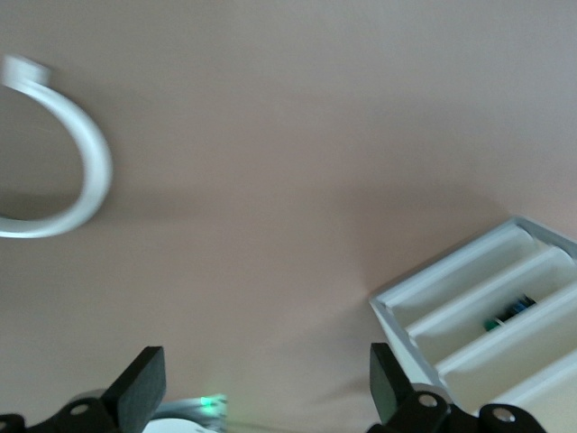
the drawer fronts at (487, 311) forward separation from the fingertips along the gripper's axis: 12.2 inches
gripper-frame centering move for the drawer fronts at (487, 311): right: 11.0 inches, down: 3.6 inches
